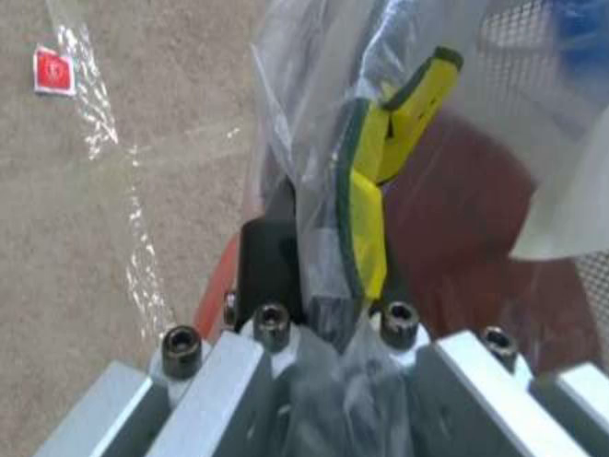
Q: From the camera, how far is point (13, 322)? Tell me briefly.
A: The estimated depth of point (13, 322) from the camera is 441 mm.
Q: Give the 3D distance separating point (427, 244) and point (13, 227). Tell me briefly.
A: The vector from point (427, 244) to point (13, 227) has a length of 450 mm.
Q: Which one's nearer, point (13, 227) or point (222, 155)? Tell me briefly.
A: Out of point (13, 227) and point (222, 155), closest to the camera is point (13, 227).
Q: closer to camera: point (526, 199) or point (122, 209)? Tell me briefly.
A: Of the two, point (526, 199) and point (122, 209), the one nearest the camera is point (526, 199).
